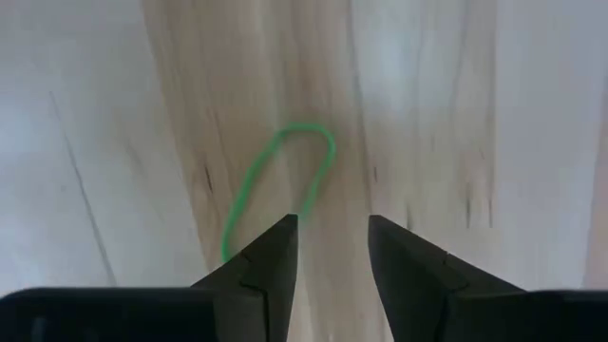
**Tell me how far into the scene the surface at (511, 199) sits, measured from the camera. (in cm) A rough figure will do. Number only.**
14

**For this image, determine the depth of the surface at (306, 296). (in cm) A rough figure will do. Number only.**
15

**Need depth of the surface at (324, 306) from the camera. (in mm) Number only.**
149

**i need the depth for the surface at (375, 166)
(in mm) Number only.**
131

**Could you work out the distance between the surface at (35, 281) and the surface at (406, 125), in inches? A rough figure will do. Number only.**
7

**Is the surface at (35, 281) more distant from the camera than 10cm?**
yes

